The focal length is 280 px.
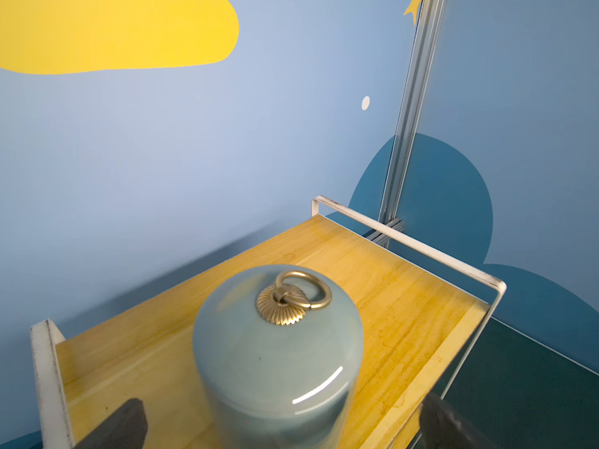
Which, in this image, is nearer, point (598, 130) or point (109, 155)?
point (109, 155)

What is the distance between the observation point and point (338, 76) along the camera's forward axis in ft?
1.74

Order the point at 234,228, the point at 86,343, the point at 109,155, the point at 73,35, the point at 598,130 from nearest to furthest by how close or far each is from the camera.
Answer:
the point at 86,343 → the point at 73,35 → the point at 109,155 → the point at 234,228 → the point at 598,130

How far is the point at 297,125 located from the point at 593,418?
27.30 inches

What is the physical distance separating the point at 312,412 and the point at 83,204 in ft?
1.08

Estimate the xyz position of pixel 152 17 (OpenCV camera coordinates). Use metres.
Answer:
(-0.157, -0.204, 0.298)

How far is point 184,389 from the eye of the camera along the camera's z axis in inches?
6.82

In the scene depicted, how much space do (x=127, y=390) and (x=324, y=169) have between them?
49.6 centimetres

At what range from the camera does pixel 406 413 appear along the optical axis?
16.7 centimetres

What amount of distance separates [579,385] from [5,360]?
90.9 centimetres

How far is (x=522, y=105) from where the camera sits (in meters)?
0.56

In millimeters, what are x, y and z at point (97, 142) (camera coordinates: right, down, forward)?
(-219, -83, 292)

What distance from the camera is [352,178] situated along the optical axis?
0.68 meters

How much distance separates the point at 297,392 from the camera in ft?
0.31

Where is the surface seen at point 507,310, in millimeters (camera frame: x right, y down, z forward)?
(499, 197, 690)

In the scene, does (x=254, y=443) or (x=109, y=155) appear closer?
(x=254, y=443)

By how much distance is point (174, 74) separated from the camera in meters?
0.33

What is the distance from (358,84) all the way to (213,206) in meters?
0.37

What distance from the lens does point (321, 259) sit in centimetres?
29.3

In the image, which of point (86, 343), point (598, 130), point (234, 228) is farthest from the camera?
point (598, 130)

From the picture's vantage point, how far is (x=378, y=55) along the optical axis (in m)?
0.59

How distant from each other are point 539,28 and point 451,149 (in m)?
0.22
